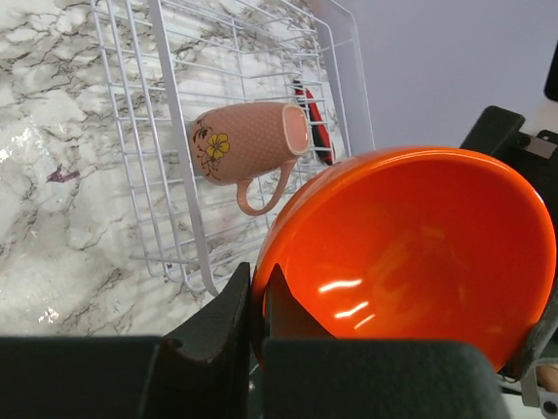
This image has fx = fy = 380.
How far off is the spot at pixel (427, 287) from whoever took this picture?
approximately 7.0 inches
Is the spot at pixel (98, 295) in excess of 6 inches from the lens? Answer yes or no.
yes
Say the depth of the spot at pixel (116, 104).
approximately 14.0 inches
Check if the spot at pixel (466, 281) is closer to camera than the spot at pixel (56, 155). Answer yes or no.
yes
The spot at pixel (406, 192) or the spot at pixel (321, 55): which one is nearer the camera?
the spot at pixel (406, 192)
I need the actual distance from the spot at pixel (406, 192) to the spot at pixel (427, 287), not the on-screen one.
approximately 2.0 inches
How far off is the spot at pixel (466, 281) from the spot at pixel (56, 155)?
approximately 12.0 inches
